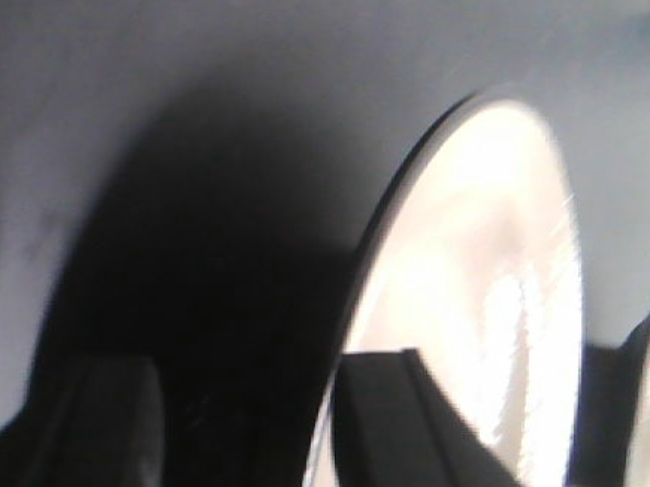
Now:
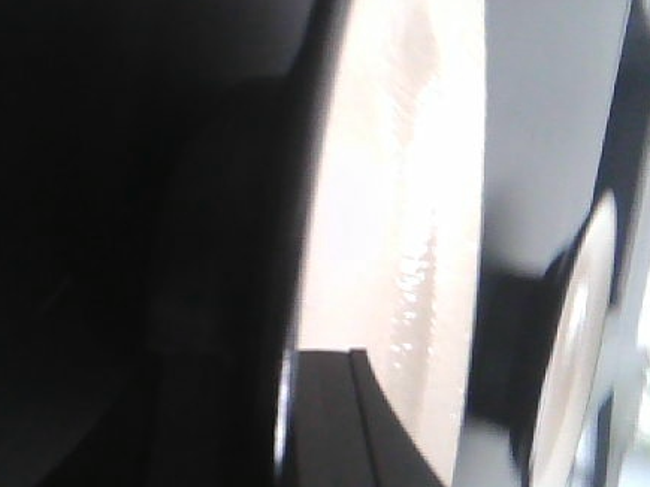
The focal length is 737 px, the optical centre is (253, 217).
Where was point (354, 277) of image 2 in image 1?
[500, 309]
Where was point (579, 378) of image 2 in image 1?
out of view
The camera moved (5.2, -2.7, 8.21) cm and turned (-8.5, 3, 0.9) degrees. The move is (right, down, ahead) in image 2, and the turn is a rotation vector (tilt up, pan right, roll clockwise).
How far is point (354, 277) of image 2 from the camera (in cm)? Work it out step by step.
Same point in image 1: (500, 309)
Lens distortion: small
Without the rotation = (500, 309) rotated by (8.5, -3, -0.9) degrees = (457, 195)
Disparity in x = 457 - 354 = 103 px
Pixels from centre = 457 - 253 = 204 px
Depth = (focal length × move right - pixels from centre × move ahead) / disparity = (737 × 5.2 - 204 × 8.21) / 103 = (3832.4 - 1674.84) / 103 = 2157.56 / 103 = 20.9 cm
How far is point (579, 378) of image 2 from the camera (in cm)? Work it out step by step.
Same point in image 1: out of view, so can't triangulate
Depth by eye ≈ 54.3 cm
